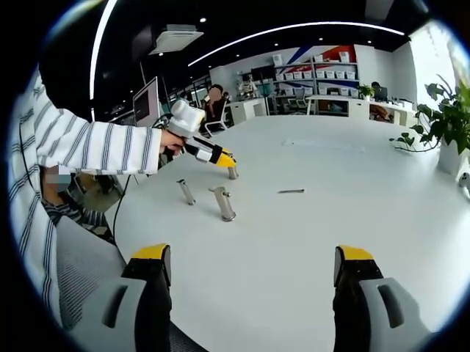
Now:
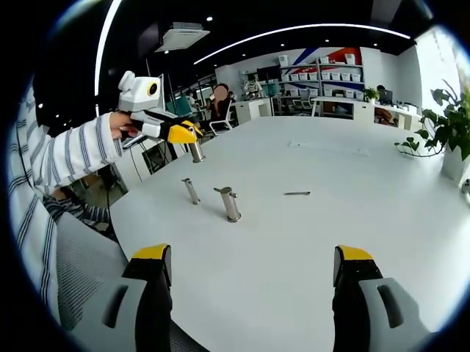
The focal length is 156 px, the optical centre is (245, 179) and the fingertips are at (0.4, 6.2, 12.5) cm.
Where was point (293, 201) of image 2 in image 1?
[288, 199]
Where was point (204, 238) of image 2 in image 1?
[200, 238]
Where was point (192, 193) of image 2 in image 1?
[187, 194]
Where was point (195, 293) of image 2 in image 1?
[192, 293]
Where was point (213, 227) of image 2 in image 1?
[208, 227]
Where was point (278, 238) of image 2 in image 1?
[273, 236]
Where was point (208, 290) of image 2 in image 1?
[204, 289]
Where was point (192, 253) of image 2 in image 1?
[189, 253]
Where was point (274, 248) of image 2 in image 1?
[269, 246]
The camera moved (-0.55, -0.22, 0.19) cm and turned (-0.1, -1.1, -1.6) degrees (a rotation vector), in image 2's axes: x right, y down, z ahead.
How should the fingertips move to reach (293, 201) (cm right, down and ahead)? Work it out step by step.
Same point in image 1: (288, 199)
Lens distortion: small
Without the rotation = (288, 199) rotated by (0.1, 1.1, 1.6) degrees = (291, 200)
Disparity in x = 291 - 293 = -2 px, too small to triangulate
Estimated depth ≈ 29.2 cm
Right of the camera ≈ 9.4 cm
Down from the camera ≈ 4.2 cm
From the fingertips = (right, down, depth) - fingertips = (9.4, 4.2, 29.2) - (0.4, 6.2, 12.5) = (9.0, -2.0, 16.7) cm
If I closed now, would that point be between the fingertips? no
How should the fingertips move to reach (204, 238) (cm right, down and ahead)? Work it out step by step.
Same point in image 1: (200, 238)
Lens distortion: small
Without the rotation = (200, 238) rotated by (0.1, 1.1, 1.6) degrees = (202, 236)
Disparity in x = 202 - 204 = -2 px, too small to triangulate
Estimated depth ≈ 24.9 cm
Right of the camera ≈ -7.0 cm
Down from the camera ≈ 10.2 cm
From the fingertips = (right, down, depth) - fingertips = (-7.0, 10.2, 24.9) - (0.4, 6.2, 12.5) = (-7.4, 4.0, 12.4) cm
If I closed now, would that point be between the fingertips? no
